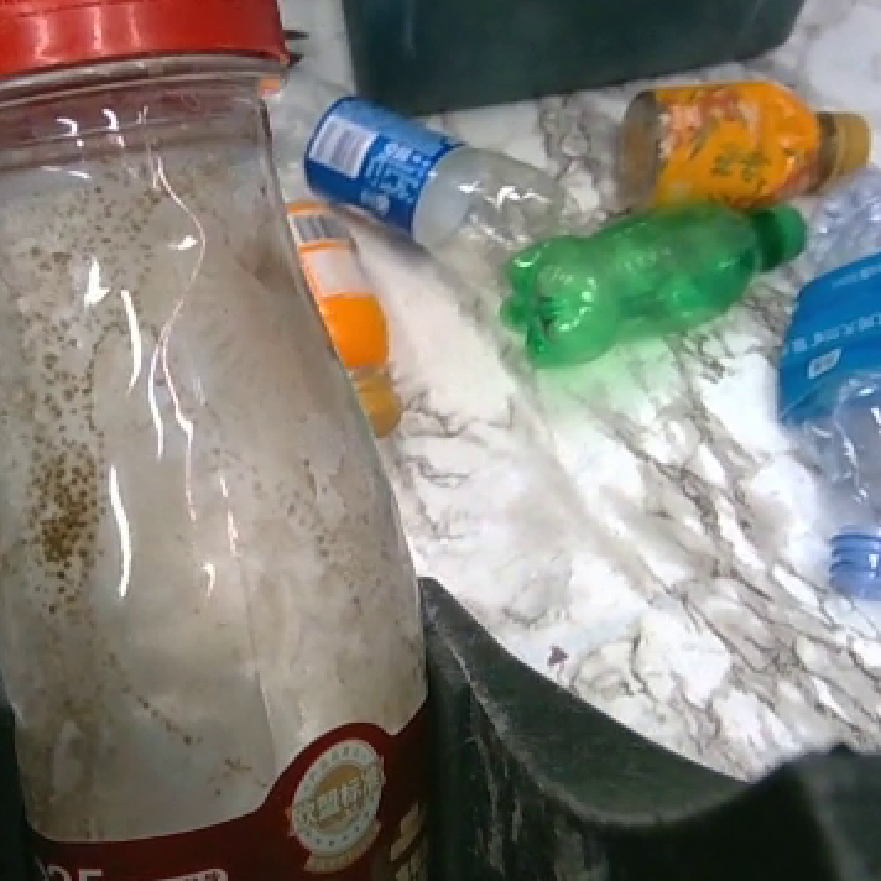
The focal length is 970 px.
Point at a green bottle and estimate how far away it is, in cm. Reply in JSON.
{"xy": [654, 273], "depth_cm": 44.2}
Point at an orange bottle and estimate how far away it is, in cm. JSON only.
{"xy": [741, 144], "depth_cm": 48.0}
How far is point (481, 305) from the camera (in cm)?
51.7
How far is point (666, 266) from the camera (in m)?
0.445
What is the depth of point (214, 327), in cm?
9.0
